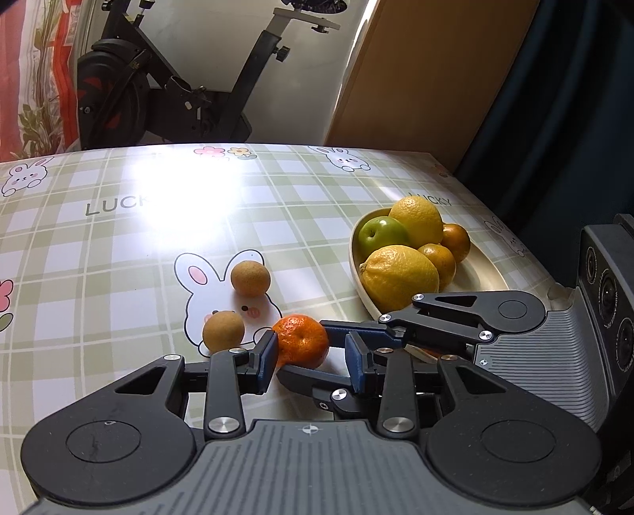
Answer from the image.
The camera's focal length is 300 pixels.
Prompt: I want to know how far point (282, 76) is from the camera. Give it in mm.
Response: ~1060 mm.

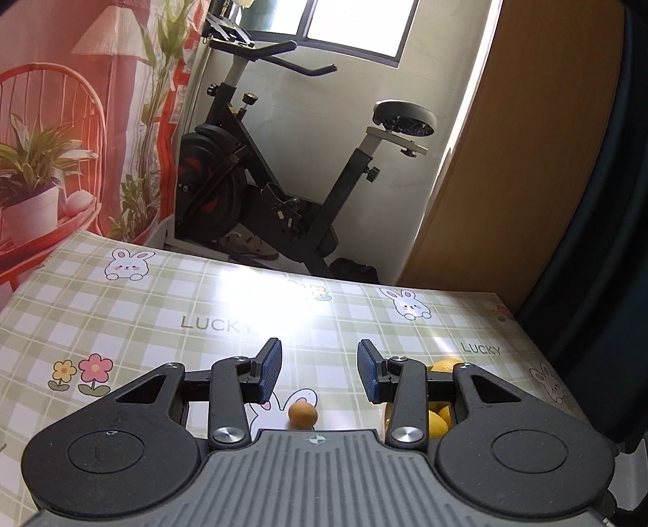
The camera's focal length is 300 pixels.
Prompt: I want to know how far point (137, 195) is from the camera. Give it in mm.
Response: ~806 mm.

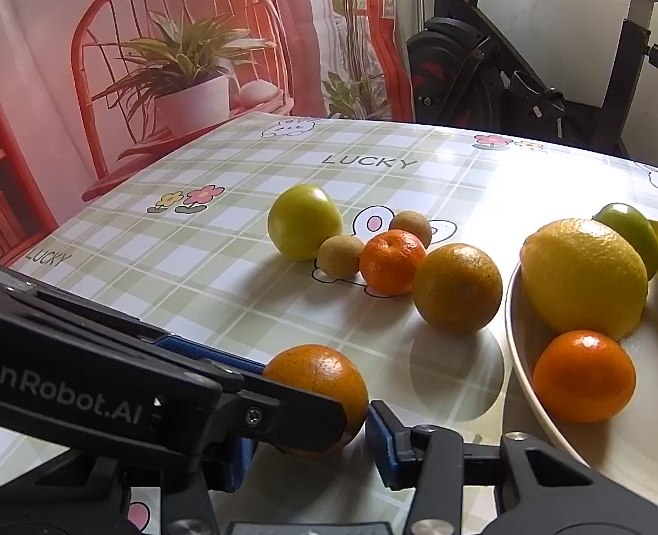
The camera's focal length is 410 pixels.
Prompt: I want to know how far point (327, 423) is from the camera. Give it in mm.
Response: ~122 mm.

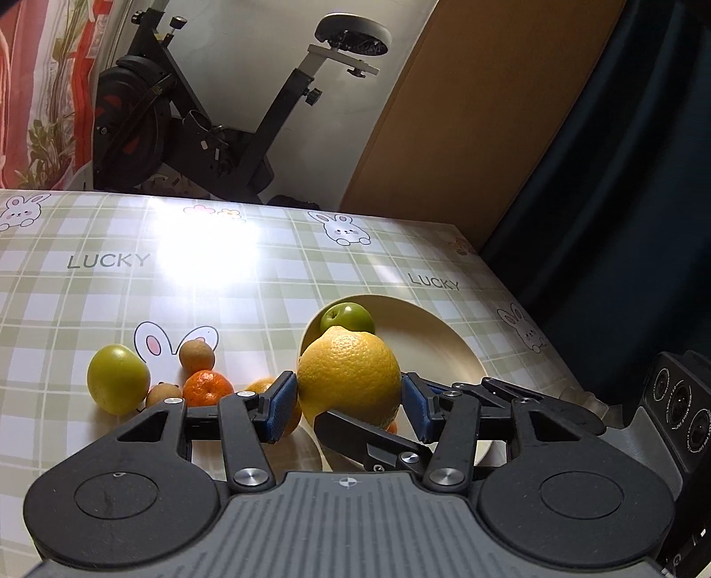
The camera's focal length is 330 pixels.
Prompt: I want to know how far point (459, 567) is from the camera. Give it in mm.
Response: ~35 mm.

